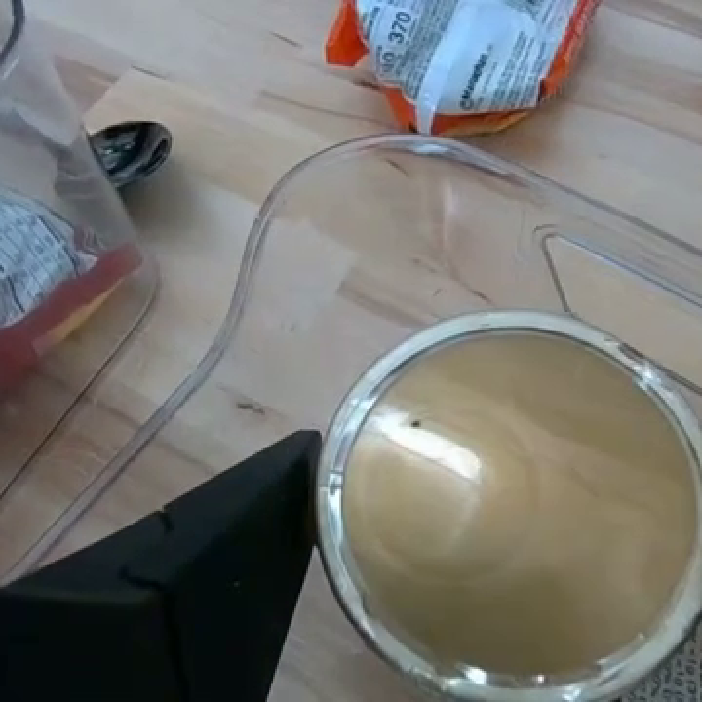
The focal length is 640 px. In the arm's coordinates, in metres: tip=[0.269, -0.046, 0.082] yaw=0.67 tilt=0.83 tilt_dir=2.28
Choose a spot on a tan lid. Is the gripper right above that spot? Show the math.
Tan lid: at (515, 486)
Spot straight below the gripper: (507, 462)
Offset right in the picture ≈ 0.001 m
Offset up in the picture ≈ -0.011 m
Picture right, in the arm's axes = (cos(yaw), sin(yaw)) = (cos(0.67), sin(0.67)) = (0.784, 0.621)
Picture up, in the arm's axes = (-sin(yaw), cos(yaw)) = (-0.621, 0.784)
Move = offset right * picture right + offset up * picture up = 0.001 * (0.784, 0.621) + (-0.011) * (-0.621, 0.784) = (0.008, -0.008) m
New position = tip + move = (0.269, -0.046) + (0.008, -0.008) = (0.277, -0.054) m
Distance to move = sqrt(0.008^2 + (-0.008)^2) = 0.011 m
Lined up (within 0.02 m)? 0.011 < 0.02, so yes
